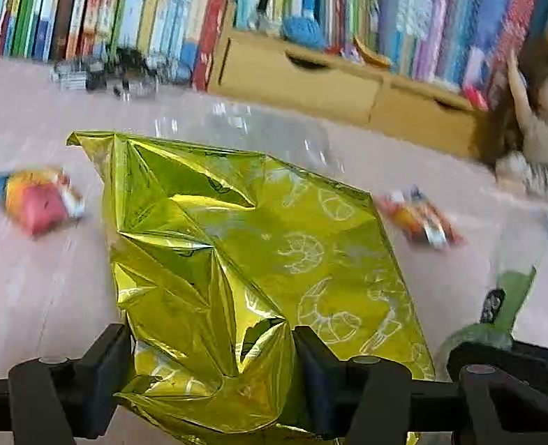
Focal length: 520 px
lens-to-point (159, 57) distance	0.689 metres
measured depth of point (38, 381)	0.084 metres
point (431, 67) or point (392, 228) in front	point (392, 228)
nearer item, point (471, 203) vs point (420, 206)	point (420, 206)
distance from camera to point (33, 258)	0.273 metres
